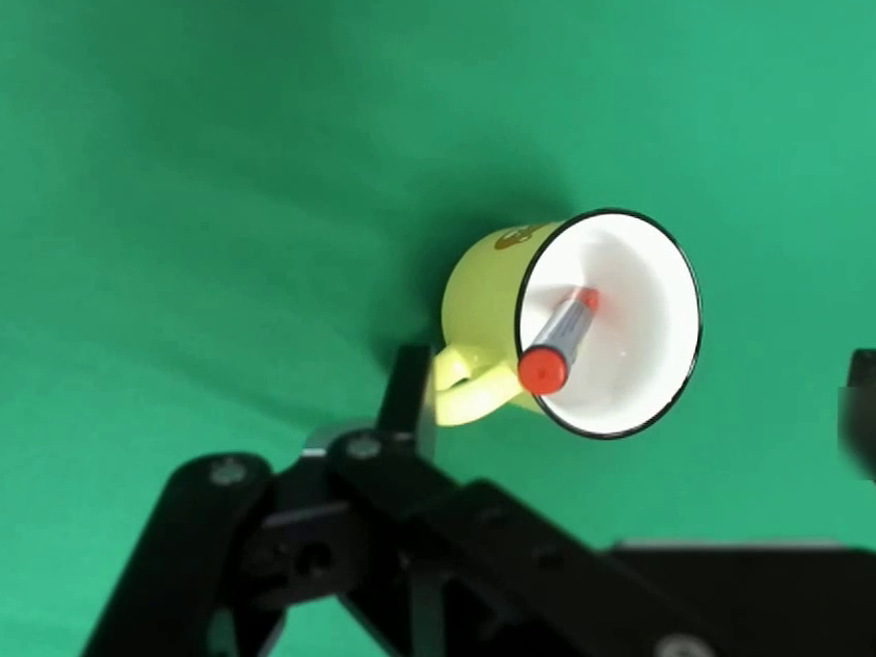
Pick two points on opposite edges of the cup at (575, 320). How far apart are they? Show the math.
Physical size ≈ 11.8 cm
Opposite edges: (441, 309), (700, 331)
Size in pixels = √((700 − 441)² + (331 − 309)²) = 260 px
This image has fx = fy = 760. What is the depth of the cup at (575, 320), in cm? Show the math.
Depth = focal length × physical size / size in pixels = 760 × 11.8 / 260 = 34.5 cm
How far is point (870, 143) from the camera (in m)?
0.52
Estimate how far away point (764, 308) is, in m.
0.48
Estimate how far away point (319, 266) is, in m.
0.34
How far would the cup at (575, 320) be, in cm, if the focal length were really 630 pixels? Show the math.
Depth = focal length × physical size / size in pixels = 630 × 11.8 / 260 = 28.6 cm
